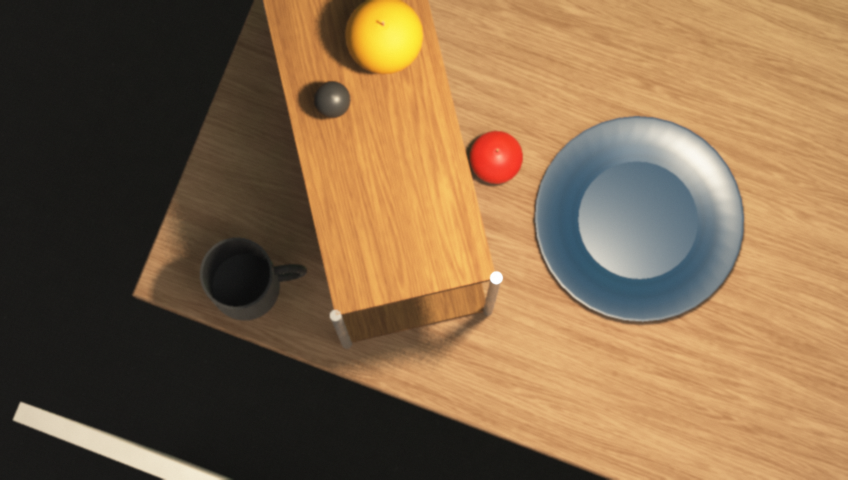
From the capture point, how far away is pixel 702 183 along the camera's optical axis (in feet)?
7.130

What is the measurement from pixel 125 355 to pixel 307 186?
1176 mm

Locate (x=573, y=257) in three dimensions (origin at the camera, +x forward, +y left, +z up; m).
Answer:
(2.157, -0.179, -0.021)

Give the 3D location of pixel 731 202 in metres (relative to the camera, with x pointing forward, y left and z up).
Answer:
(2.162, -0.370, 0.045)

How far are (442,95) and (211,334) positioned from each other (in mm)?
1182

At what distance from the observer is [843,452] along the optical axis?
2.128 meters

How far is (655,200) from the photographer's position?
2175 mm

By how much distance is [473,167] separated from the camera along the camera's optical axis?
7.053 feet

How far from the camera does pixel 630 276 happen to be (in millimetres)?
2160

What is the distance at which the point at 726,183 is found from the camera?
216.6cm

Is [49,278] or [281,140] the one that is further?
[49,278]

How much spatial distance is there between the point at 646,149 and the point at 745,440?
36.8 cm

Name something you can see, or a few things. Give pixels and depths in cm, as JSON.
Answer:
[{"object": "plate", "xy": [639, 218], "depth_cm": 217.2}, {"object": "ball", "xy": [331, 99], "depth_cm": 188.3}]

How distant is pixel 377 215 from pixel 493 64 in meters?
0.384

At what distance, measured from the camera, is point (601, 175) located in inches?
85.85

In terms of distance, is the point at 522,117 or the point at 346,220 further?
the point at 522,117

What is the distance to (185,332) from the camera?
3.002 meters

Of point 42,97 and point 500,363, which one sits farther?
point 42,97
